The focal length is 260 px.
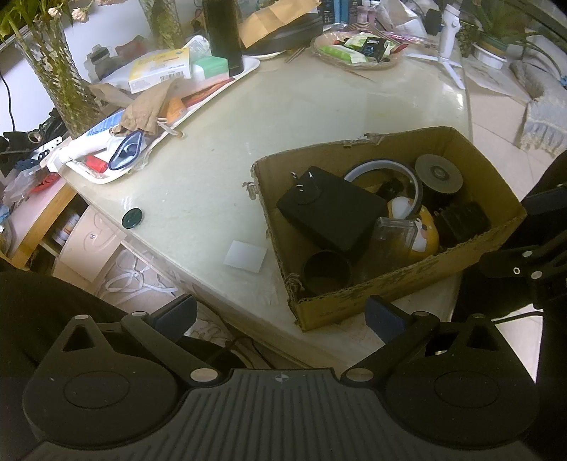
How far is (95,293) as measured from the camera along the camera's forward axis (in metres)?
0.71

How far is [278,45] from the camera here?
0.49 m

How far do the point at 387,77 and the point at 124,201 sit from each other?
1.806 ft

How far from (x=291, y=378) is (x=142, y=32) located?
3.587 ft

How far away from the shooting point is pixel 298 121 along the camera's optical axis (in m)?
0.38

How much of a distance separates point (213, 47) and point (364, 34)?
1.341ft

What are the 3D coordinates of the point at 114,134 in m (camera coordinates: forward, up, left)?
(0.318, 0.153, 0.251)

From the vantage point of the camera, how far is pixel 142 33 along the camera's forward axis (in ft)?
2.10

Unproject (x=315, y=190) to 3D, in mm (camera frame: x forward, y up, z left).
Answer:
(224, 39, -30)

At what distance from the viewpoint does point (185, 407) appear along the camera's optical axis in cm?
4.8

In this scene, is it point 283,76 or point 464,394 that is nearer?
point 464,394

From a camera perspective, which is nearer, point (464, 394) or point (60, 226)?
point (464, 394)

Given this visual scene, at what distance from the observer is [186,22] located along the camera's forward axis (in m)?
0.79

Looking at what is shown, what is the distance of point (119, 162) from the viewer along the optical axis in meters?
0.31

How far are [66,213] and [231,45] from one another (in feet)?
2.10

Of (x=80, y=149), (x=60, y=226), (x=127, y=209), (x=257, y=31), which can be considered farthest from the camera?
(x=60, y=226)

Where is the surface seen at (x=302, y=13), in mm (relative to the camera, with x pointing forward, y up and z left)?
(418, 484, -47)

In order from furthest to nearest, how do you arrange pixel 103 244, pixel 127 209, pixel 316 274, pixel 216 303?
1. pixel 103 244
2. pixel 127 209
3. pixel 216 303
4. pixel 316 274

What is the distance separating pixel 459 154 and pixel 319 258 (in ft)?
0.69

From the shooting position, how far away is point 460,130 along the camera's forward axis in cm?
35.5

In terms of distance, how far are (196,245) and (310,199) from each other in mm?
134

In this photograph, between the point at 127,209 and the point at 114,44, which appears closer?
the point at 127,209

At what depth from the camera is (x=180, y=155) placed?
358 mm
